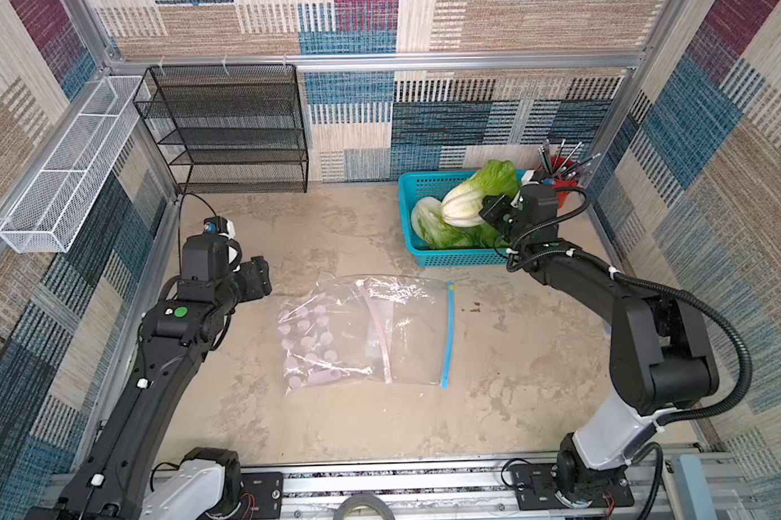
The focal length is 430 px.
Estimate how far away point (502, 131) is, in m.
1.15
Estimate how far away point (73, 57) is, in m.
0.86
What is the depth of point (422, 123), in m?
1.12
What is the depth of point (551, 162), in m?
1.12
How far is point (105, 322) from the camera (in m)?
0.94
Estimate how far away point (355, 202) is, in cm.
119.8
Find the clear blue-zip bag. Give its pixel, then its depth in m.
(412, 320), 0.955 m
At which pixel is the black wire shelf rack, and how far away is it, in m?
(226, 127), 1.113 m
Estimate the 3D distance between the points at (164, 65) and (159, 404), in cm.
74.8
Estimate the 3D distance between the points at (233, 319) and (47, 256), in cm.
38.0
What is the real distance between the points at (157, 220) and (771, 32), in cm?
136.4
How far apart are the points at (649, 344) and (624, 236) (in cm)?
70.0
